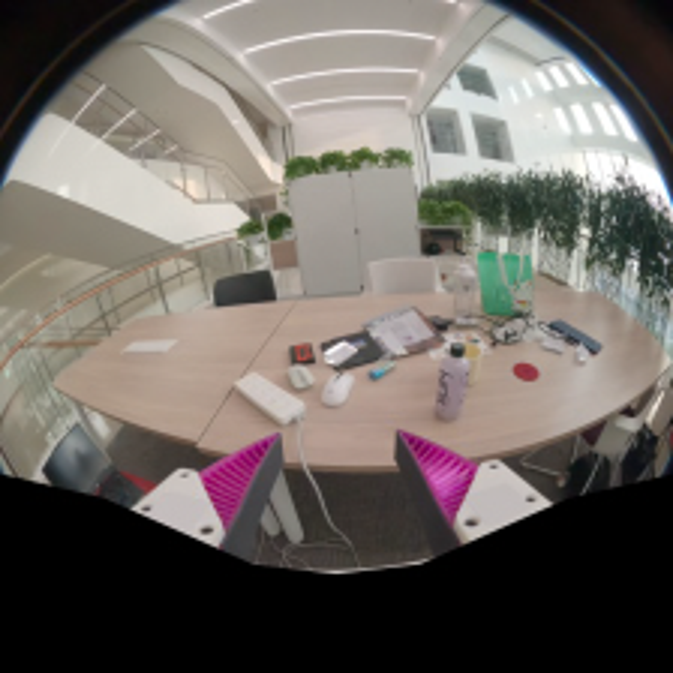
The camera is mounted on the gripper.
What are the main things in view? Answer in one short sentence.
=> A table with a power strip, a mouse, a bottle, a clipboard, a red disc and green objects, with chairs, tall cabinets and plants around it.
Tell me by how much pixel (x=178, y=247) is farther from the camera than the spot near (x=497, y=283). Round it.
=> The front-to-back separation from the spot near (x=497, y=283) back to pixel (x=178, y=247) is 2.4 meters.
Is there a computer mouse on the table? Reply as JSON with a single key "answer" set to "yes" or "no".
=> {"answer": "yes"}
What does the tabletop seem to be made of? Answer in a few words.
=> Pale wood or wood laminate
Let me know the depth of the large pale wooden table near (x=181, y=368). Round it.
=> The distance from the camera to the large pale wooden table near (x=181, y=368) is 0.9 meters.
